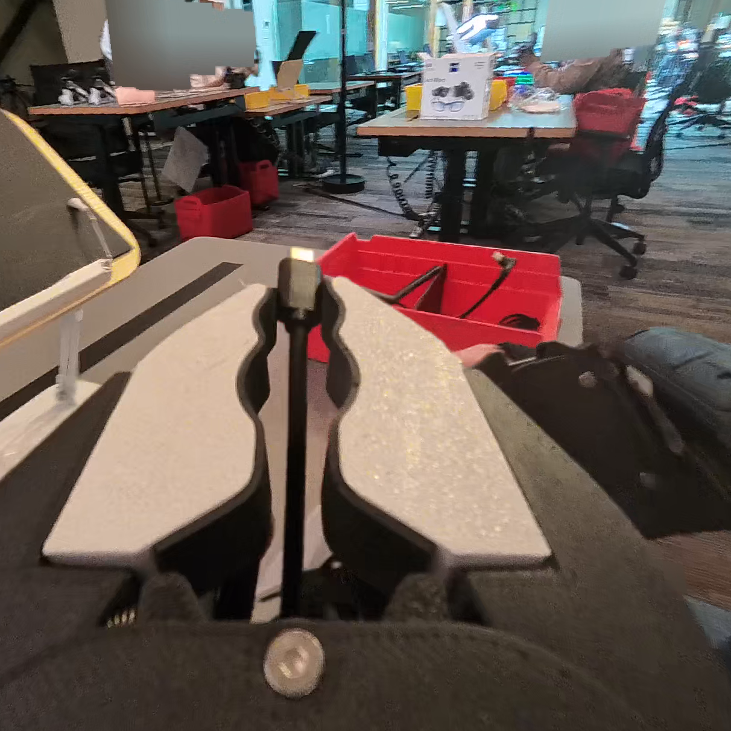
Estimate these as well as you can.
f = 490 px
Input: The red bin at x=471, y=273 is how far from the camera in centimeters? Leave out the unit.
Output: 68.5
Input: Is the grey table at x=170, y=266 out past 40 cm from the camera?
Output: Yes
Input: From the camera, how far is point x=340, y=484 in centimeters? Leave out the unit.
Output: 7.3
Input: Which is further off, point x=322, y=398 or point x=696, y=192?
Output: point x=696, y=192
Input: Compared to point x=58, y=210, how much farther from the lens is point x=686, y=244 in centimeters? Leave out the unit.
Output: 257.0
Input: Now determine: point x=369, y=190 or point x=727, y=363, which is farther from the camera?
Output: point x=369, y=190
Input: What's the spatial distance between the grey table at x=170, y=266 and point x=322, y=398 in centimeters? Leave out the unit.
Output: 51.1
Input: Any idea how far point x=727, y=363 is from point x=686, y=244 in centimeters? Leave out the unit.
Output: 338.8
